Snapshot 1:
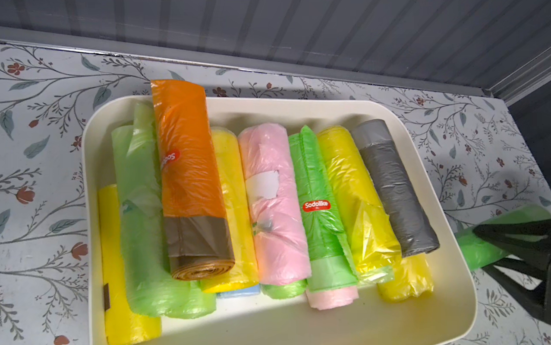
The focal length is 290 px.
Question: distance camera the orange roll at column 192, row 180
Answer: 197 mm

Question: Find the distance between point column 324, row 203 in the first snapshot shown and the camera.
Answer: 281 mm

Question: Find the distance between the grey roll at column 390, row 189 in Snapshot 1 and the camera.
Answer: 326 mm

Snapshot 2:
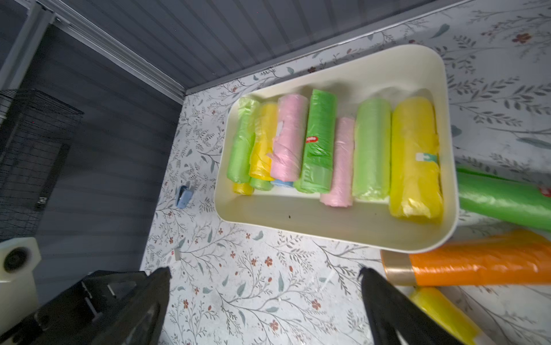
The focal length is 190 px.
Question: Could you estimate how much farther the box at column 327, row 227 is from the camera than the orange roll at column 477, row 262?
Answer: 126 mm

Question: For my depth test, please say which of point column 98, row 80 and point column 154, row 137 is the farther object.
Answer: point column 154, row 137

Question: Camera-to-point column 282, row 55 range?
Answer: 513 mm

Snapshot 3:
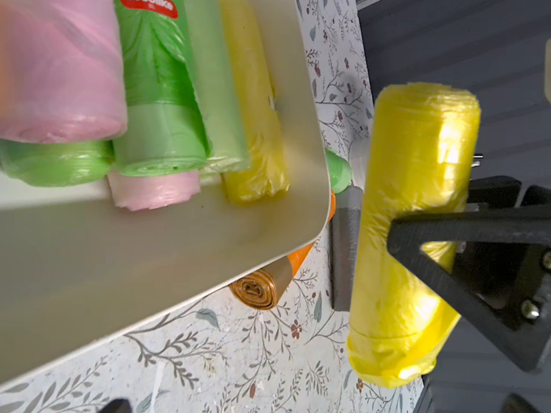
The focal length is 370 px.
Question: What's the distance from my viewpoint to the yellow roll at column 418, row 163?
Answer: 145 mm

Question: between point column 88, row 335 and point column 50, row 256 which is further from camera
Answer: point column 50, row 256

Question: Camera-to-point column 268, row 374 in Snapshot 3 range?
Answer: 333 mm

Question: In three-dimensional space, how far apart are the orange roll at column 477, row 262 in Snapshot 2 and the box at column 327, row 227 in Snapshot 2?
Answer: 172 mm

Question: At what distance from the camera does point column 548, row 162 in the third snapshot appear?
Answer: 558 mm

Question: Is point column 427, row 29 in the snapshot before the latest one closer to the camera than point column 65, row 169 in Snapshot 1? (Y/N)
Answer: N

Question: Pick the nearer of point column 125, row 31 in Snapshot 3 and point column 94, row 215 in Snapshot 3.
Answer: point column 125, row 31 in Snapshot 3

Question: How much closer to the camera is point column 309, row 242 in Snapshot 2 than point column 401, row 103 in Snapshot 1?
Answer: 207 mm

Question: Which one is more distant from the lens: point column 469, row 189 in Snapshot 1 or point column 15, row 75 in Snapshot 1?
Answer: point column 469, row 189 in Snapshot 1

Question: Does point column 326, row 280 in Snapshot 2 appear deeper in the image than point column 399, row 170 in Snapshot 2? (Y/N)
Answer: Y

